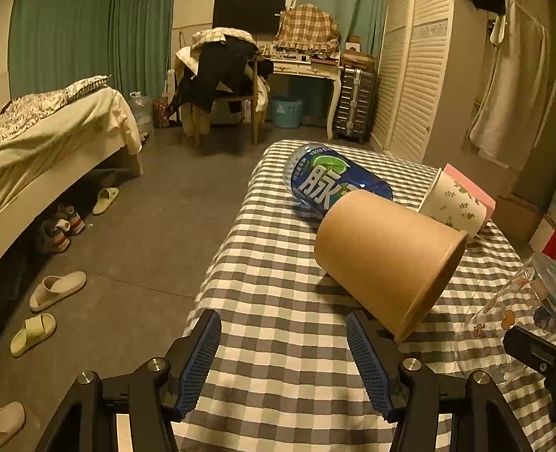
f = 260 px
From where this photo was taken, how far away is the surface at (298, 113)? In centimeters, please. Estimated at 234.4 centimeters.
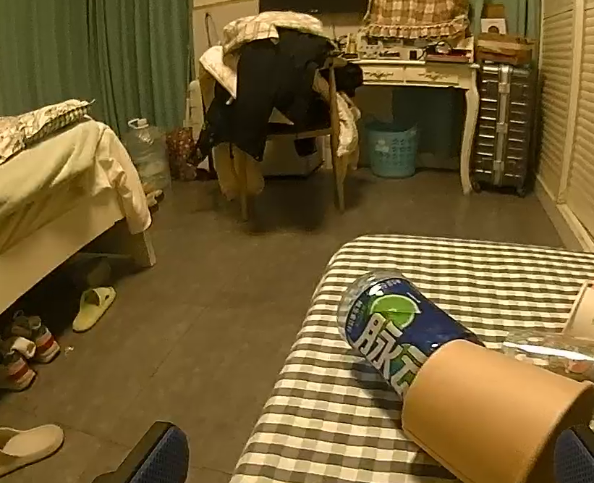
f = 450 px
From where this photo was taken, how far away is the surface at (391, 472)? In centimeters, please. Estimated at 24.1 centimeters.
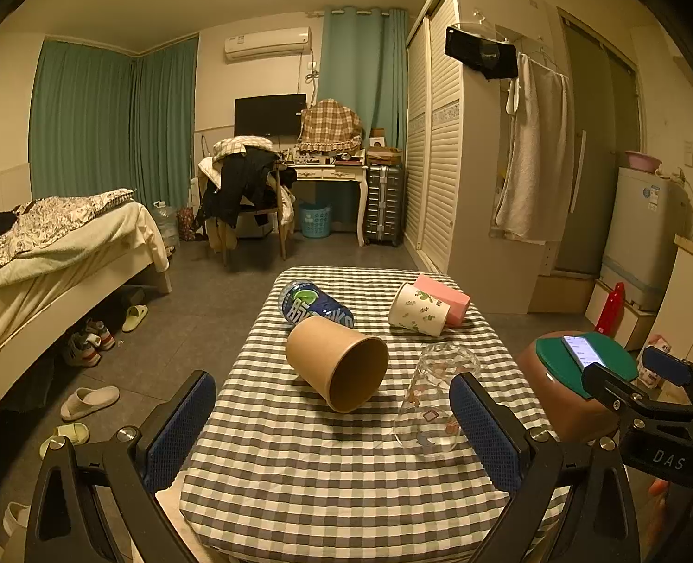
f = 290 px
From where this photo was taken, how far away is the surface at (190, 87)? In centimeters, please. Estimated at 231.2 centimeters.
